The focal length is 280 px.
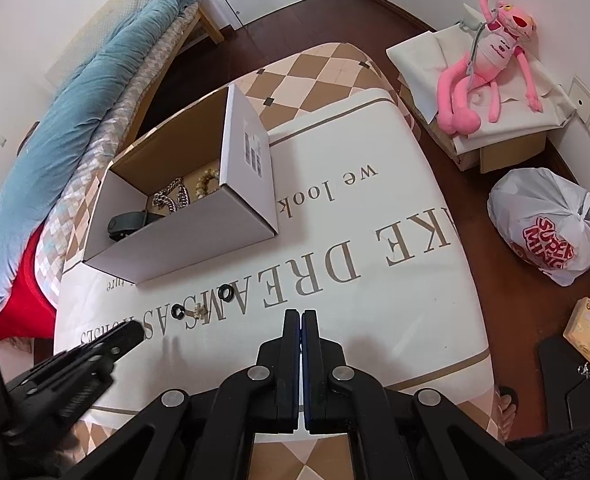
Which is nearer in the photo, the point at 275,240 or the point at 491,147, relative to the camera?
the point at 275,240

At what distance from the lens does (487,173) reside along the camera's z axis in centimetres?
58.9

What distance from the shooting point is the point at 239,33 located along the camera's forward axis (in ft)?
5.47

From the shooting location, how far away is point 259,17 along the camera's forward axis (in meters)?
1.69

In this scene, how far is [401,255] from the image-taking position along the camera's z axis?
16.9cm

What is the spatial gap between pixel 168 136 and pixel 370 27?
1.39m

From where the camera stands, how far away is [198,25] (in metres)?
1.63

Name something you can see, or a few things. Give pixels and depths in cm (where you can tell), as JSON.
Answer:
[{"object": "blue quilt", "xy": [92, 100], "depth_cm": 51.5}, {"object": "tissue box", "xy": [588, 332]}, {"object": "white cardboard box", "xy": [195, 229], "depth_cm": 18.6}, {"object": "silver chain", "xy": [172, 198]}, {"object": "pink plush toy", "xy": [494, 59], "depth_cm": 40.6}, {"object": "plastic bag", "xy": [548, 229]}]

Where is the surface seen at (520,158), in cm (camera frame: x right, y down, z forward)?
(53.1, -19.7, 46.8)

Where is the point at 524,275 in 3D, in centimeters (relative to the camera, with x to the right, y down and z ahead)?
(52.7, 7.7, 46.9)

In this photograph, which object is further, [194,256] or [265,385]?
[194,256]

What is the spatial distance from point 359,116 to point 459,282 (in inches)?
6.59

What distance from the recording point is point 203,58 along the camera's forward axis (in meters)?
1.70

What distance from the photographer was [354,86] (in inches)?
9.83

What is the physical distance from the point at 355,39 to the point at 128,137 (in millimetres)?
1104

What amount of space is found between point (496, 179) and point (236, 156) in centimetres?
70.1

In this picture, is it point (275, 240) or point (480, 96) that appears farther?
point (480, 96)

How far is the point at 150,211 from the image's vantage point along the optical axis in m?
0.30
